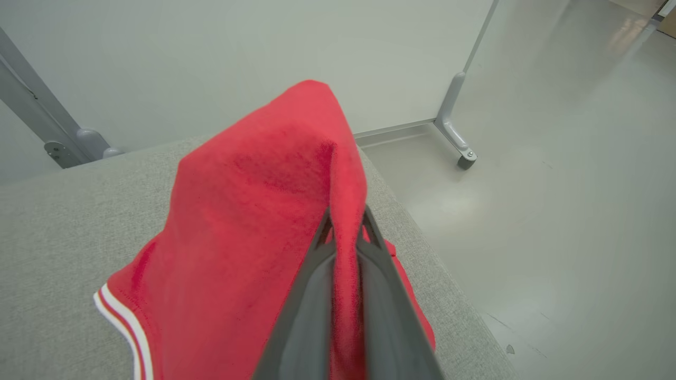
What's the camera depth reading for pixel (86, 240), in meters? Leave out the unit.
0.232
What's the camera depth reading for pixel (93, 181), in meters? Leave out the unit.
0.277
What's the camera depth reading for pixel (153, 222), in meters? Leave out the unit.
0.251
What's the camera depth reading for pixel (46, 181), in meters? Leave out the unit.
0.275
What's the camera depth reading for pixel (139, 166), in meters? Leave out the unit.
0.298
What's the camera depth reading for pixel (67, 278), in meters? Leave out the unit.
0.210
